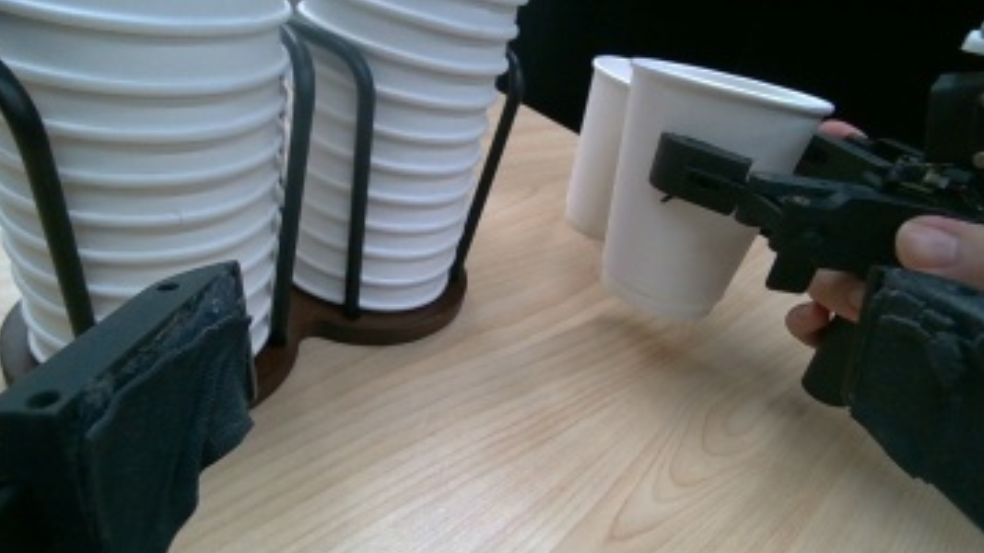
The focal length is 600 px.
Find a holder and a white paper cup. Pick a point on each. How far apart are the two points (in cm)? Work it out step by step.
Holder: pixel (305, 316), depth ≈ 26.5 cm
White paper cup: pixel (598, 145), depth ≈ 39.4 cm
Offset across the image ≈ 18.5 cm
Depth offset = 39.4 - 26.5 = 12.9 cm
Total distance = √(offset across the image² + depth offset²) = √(18.5² + 12.9²) = 22.6 cm
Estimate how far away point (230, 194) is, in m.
0.184
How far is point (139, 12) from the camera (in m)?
0.142
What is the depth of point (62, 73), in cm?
14.3
